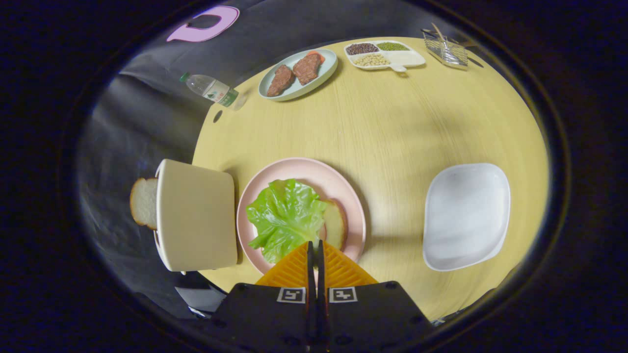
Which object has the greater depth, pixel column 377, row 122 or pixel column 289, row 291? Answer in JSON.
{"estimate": "pixel column 377, row 122"}
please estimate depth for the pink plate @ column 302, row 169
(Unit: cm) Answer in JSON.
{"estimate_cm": 22.9}
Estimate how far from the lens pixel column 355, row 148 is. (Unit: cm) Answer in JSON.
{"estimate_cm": 22.3}
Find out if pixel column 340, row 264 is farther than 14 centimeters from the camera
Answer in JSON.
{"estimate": false}
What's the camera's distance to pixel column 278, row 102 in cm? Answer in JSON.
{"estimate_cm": 31.9}
